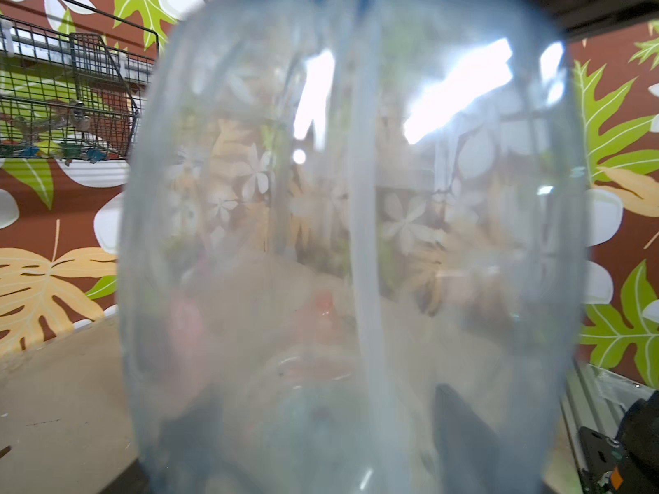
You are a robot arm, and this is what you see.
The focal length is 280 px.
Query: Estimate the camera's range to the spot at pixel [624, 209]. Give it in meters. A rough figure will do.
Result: The depth is 0.48 meters.
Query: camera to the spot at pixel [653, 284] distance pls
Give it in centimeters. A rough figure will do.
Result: 48 centimeters from the camera.
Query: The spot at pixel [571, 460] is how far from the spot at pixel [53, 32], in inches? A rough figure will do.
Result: About 33 inches.
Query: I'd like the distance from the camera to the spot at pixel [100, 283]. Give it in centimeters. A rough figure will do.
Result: 50 centimeters or so.
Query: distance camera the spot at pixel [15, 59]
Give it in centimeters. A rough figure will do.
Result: Maybe 33 centimeters.
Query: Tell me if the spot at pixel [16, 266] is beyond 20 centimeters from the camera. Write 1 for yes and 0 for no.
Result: 1
